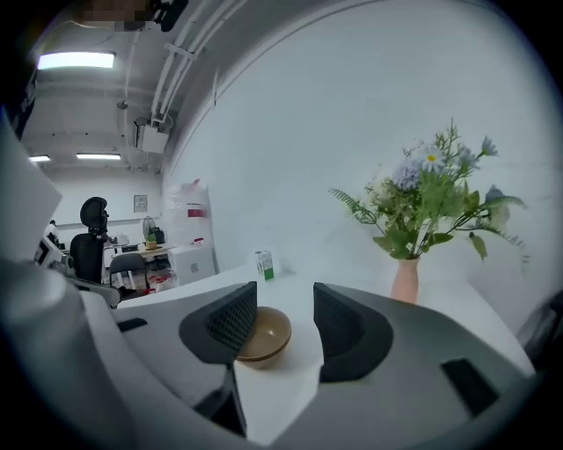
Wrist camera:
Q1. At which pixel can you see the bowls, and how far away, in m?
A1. 265,335, 0.19 m

